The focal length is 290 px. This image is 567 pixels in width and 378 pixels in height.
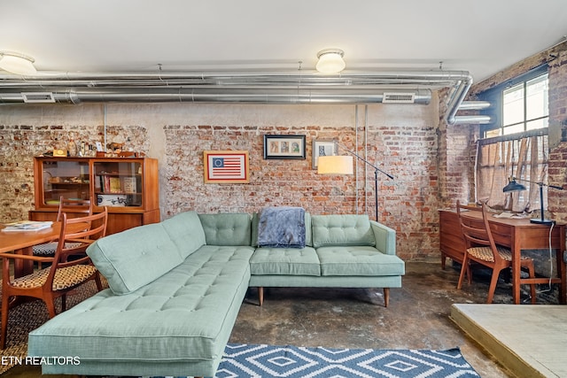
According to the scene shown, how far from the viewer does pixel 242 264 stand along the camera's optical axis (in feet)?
8.79

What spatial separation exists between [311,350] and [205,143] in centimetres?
313

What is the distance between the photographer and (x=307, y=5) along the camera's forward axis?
222 cm

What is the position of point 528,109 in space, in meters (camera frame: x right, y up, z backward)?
(2.84, 0.93, -3.38)

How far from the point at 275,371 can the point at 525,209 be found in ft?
10.6

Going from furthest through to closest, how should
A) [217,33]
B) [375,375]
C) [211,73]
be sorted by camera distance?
[211,73], [217,33], [375,375]

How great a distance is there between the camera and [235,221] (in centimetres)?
352

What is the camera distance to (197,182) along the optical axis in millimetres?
4297

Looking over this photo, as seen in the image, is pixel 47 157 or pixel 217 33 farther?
pixel 47 157

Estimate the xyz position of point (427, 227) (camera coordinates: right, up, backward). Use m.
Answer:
(2.13, -0.58, -4.31)

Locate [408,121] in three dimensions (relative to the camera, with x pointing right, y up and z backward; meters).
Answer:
(1.83, 0.99, -4.27)

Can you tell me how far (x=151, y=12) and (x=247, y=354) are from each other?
269 centimetres

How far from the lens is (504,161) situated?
3.58 metres

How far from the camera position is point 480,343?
2.16 meters

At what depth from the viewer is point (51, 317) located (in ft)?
6.88

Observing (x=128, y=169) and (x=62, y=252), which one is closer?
(x=62, y=252)

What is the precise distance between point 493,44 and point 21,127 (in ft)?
20.3

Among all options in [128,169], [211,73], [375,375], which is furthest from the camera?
[128,169]

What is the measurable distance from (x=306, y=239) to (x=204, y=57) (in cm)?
233

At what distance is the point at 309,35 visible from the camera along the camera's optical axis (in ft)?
8.76

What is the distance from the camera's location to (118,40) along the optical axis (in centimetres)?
276

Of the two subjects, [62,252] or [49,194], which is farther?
[49,194]

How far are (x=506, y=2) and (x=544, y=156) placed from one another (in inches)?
69.7
